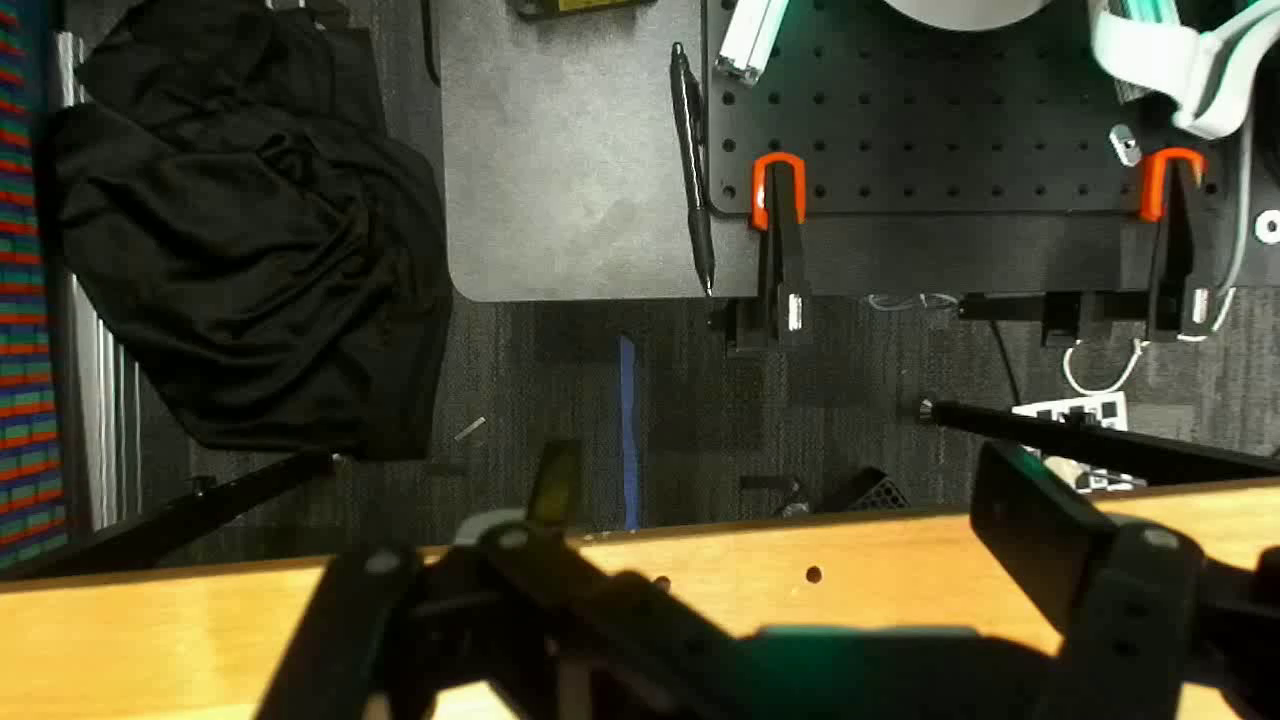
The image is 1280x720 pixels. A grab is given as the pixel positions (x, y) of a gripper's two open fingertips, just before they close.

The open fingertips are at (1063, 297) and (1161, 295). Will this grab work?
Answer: No

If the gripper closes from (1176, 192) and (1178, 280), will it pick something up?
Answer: No

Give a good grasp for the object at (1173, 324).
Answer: [[1128, 263], [1219, 257]]

